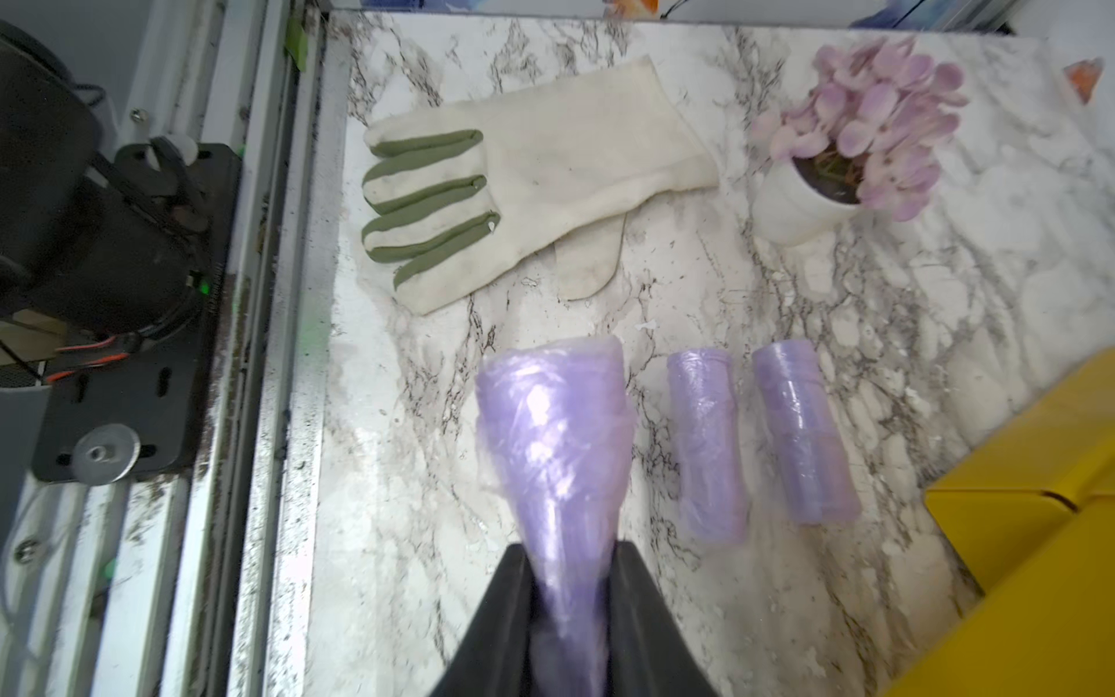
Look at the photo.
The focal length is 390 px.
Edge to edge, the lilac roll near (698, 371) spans 0.036 m.
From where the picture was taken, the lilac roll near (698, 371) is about 0.237 m away.
